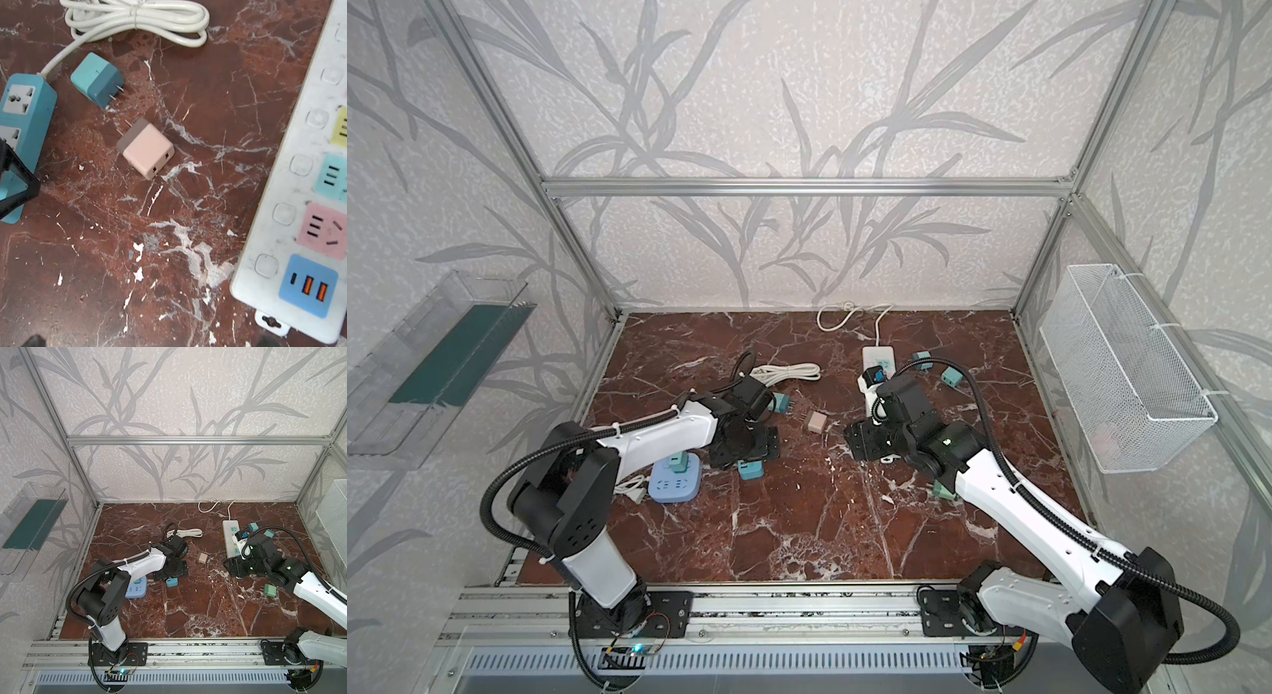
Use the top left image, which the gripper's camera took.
Q: Determine whether the teal plug near (96, 79) is narrower than 2.9 cm. Return JSON.
A: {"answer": false}
Q: How wide does the hand have to open to take the pink plug near (147, 150), in centimeters? Return JSON.
A: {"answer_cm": 4.9}
Q: Pick the farther one: the teal plug near (96, 79) or the long white strip near (341, 136). Return JSON.
A: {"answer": "teal plug"}
